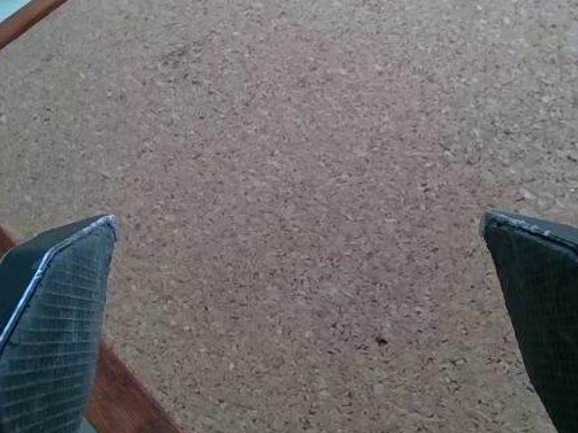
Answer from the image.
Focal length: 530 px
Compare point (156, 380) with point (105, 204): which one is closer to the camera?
point (156, 380)
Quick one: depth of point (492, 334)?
~14.8 centimetres
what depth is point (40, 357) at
~6.7 centimetres
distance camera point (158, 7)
~26.1 centimetres
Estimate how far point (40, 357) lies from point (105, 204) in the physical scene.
~14.1 centimetres
